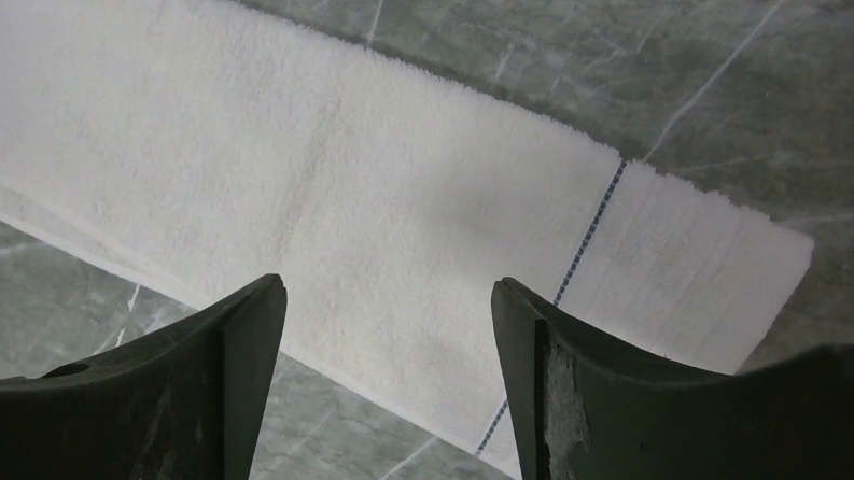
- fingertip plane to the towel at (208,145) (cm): 11.0
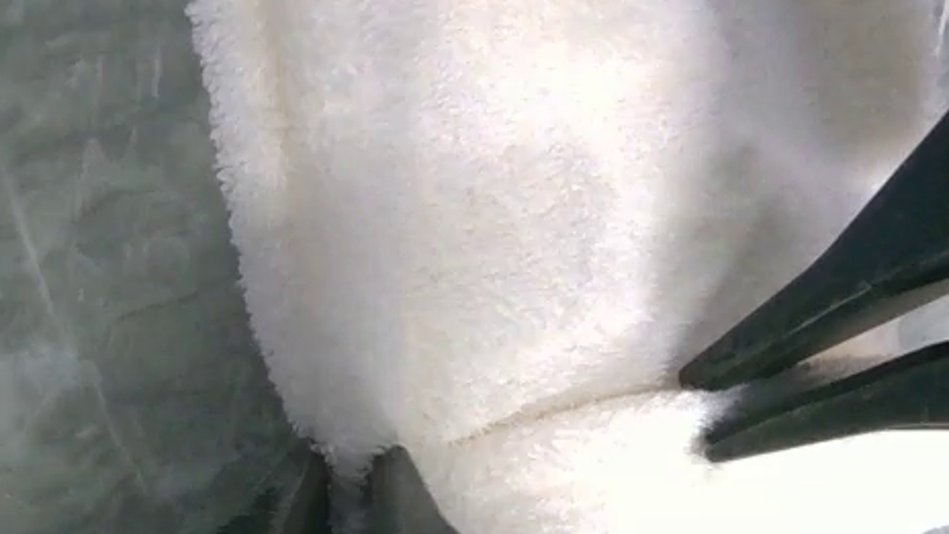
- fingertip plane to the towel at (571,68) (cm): 5.3
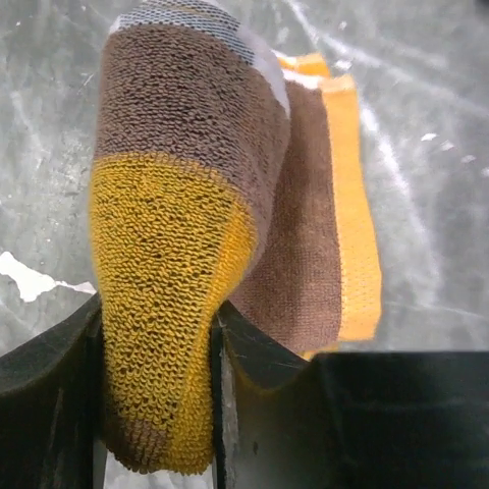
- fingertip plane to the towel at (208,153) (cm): 1.1
